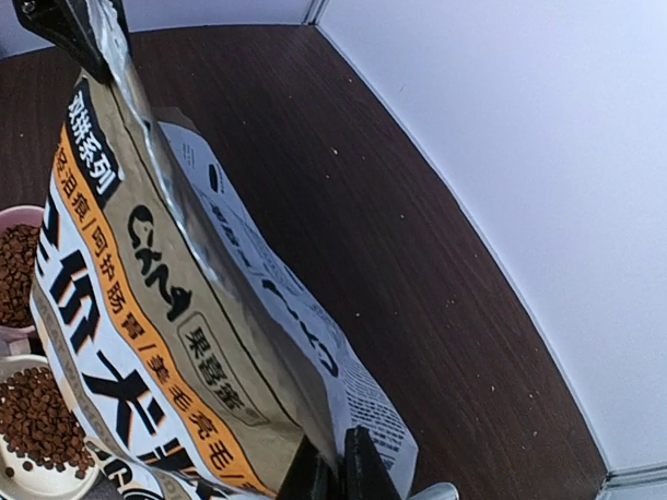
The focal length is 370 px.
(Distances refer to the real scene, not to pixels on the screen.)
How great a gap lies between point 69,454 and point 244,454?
0.788ft

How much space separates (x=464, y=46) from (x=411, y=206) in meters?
0.291

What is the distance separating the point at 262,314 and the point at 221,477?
0.224 ft

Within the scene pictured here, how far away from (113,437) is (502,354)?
0.506 metres

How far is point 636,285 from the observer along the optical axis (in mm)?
423

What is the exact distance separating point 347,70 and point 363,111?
12.5 cm

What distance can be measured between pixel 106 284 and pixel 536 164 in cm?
57.3

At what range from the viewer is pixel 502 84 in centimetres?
50.3

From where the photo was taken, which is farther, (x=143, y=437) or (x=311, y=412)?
(x=143, y=437)

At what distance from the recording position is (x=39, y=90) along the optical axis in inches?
15.07

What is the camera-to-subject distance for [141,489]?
0.146 m

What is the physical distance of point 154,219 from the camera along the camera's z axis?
10.6 centimetres

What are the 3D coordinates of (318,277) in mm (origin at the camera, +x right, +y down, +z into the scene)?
(-17, 33, 434)

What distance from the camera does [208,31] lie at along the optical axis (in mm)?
580

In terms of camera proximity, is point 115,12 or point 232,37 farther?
point 232,37

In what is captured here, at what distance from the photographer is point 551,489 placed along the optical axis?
0.415 metres

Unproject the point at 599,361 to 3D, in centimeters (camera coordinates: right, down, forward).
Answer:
(45.0, 19.1, 49.6)

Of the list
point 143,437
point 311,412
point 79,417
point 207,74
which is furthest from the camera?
point 207,74

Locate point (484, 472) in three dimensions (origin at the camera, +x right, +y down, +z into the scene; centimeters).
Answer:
(19.5, 28.7, 39.2)

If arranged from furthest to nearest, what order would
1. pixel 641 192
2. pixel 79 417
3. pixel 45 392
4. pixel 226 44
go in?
pixel 226 44 → pixel 641 192 → pixel 45 392 → pixel 79 417

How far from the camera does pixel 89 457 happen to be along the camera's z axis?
0.228m

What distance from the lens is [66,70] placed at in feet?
1.361

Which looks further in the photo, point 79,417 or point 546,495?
point 546,495
